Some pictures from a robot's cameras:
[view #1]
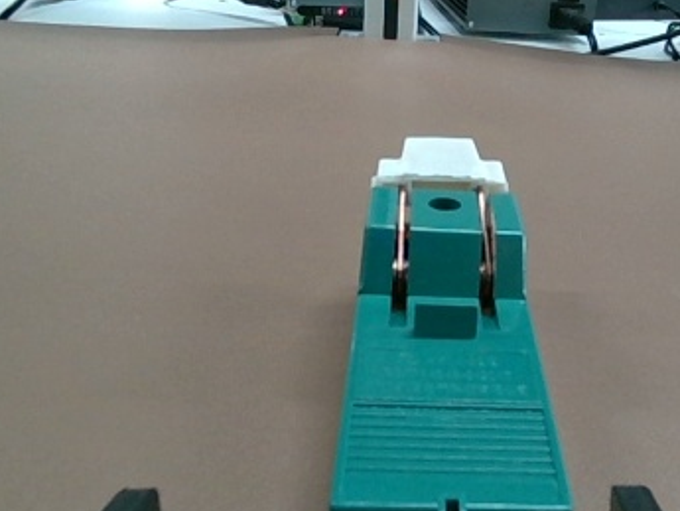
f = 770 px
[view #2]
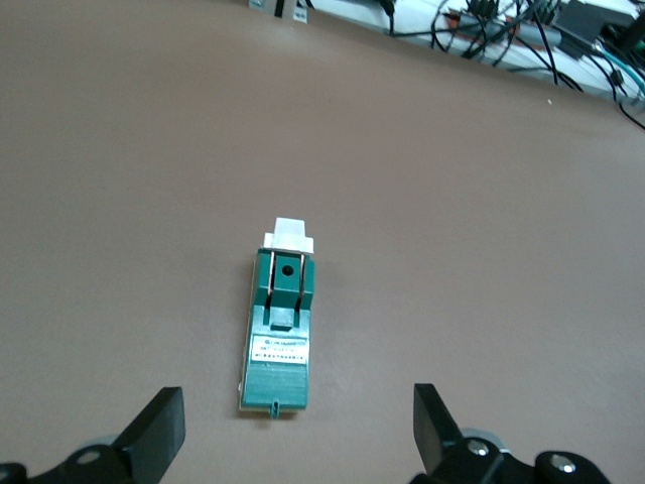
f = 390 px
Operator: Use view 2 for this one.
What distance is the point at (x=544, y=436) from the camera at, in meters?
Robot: 0.320
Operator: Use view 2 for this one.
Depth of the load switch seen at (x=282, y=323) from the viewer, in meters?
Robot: 0.271
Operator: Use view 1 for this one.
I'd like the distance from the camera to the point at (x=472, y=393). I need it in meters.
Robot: 0.153
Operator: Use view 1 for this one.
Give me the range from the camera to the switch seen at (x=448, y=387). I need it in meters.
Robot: 0.155
